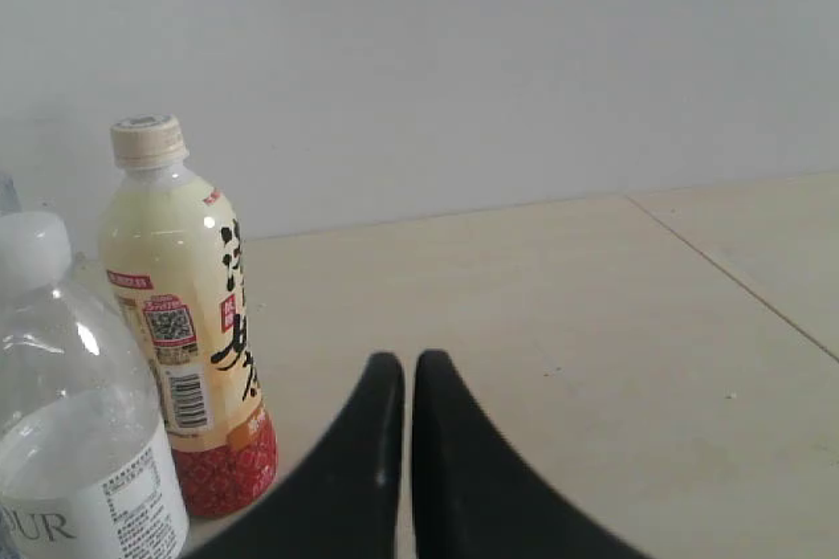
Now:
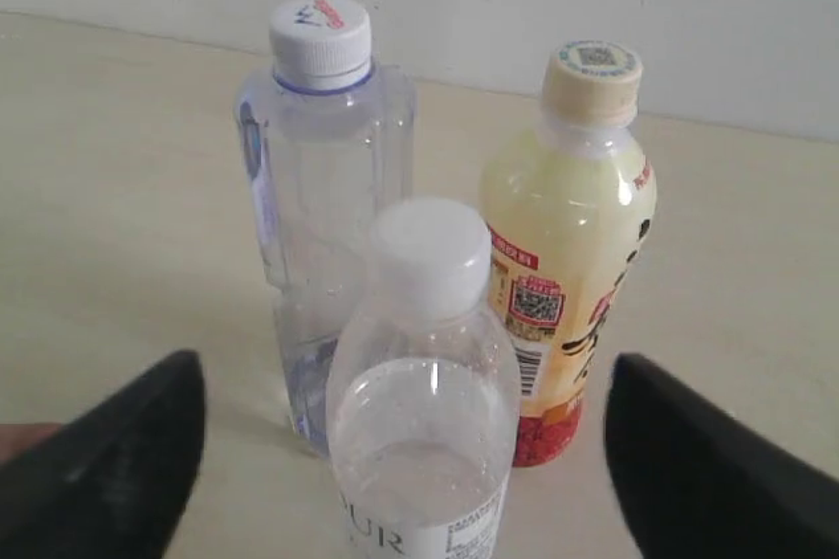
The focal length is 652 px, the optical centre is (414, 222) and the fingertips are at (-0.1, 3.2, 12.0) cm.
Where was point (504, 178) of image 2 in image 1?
[109, 231]
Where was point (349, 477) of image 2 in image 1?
out of view
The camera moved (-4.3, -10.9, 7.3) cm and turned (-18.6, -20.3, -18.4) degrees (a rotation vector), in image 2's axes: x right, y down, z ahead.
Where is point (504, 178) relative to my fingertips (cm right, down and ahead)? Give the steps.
Same point in image 1: (109, 231)
Lens distortion: small
Corrected for the turn = (109, 231) rotated by (18.6, 20.3, 18.4) degrees = (393, -37)
Parallax in y = -37 - 178 = -215 px
Pixels from centre = -37 - 222 = -259 px
Depth = (focal length × move down - pixels from centre × move ahead) / parallax = (652 × (-10.9) - (-259) × 7.3) / (-215) = (-7106.8 - (-1890.7)) / (-215) = -5216.1 / (-215) = 24.3 cm
Right of the camera = (x - centre x) × depth / focal length = (504 - 414) × 24.3 / 652 = 3.4 cm
Down from the camera = (y - centre y) × depth / focal length = (178 - 222) × 24.3 / 652 = -1.6 cm
From the fingertips = (right, down, depth) - fingertips = (3.4, -1.6, 24.3) - (-0.1, 3.2, 12.0) = (3.5, -4.8, 12.3) cm
Is that point where the fingertips would close? no
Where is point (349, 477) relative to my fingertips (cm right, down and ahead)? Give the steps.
Same point in image 1: out of view, so can't triangulate
Depth by eye ≈ 19.8 cm
Right of the camera = (x - centre x) × depth / focal length = (349 - 414) × 19.8 / 652 = -2.0 cm
Down from the camera = (y - centre y) × depth / focal length = (477 - 222) × 19.8 / 652 = 7.7 cm
From the fingertips = (right, down, depth) - fingertips = (-2.0, 7.7, 19.8) - (-0.1, 3.2, 12.0) = (-1.9, 4.5, 7.8) cm
Is that point where the fingertips would close? no
